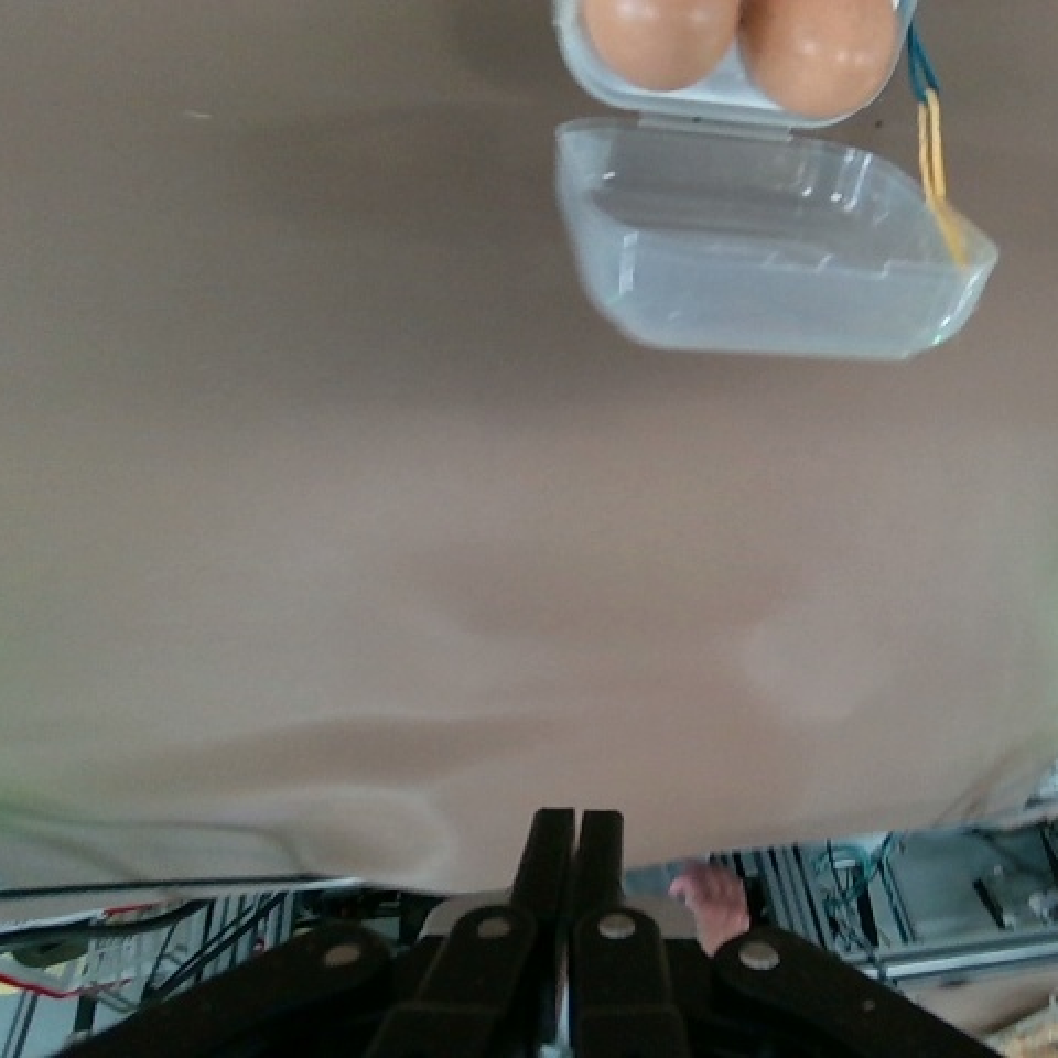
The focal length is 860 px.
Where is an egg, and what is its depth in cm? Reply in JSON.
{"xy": [662, 45], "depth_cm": 22.4}
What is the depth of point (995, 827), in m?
0.844
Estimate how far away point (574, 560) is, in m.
0.450
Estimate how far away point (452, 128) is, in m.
0.281
